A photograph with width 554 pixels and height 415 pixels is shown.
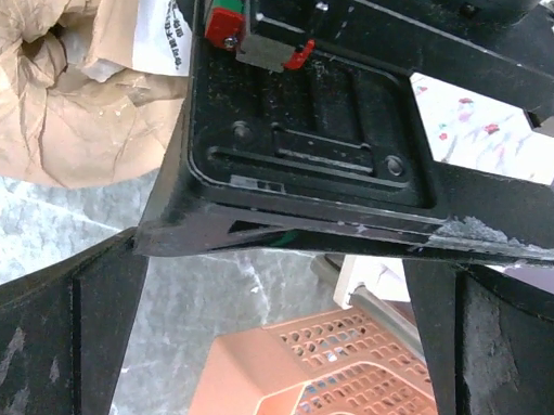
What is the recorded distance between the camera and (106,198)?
0.314 meters

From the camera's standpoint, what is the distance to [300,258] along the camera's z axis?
19.54 inches

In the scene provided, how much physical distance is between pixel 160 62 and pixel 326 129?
0.423 ft

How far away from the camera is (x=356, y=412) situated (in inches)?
21.88

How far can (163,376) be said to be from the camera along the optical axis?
44.5 cm

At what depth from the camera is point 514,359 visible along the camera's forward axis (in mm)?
79

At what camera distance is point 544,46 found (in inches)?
3.73

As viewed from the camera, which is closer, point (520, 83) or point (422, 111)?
point (520, 83)

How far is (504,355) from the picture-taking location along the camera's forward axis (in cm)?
8.3

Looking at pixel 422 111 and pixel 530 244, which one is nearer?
pixel 530 244

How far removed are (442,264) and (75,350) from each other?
0.093 metres

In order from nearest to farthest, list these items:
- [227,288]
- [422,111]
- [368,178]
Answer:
[368,178] < [422,111] < [227,288]

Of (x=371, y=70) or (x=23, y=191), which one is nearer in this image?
(x=371, y=70)

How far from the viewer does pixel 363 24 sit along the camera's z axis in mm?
77

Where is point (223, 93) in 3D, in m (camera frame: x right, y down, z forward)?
(-0.009, -0.020, 0.074)

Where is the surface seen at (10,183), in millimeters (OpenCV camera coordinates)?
(-166, -15, 270)

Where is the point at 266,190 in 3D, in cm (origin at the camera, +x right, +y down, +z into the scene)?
(-0.2, -0.3, 6.8)

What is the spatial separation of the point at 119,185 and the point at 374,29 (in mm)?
274

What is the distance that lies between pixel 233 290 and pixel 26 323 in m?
0.376

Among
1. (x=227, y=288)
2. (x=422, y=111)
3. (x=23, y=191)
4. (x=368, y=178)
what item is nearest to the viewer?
(x=368, y=178)

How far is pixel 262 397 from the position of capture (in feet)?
1.350

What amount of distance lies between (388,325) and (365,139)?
399mm

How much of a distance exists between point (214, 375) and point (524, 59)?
1.476ft
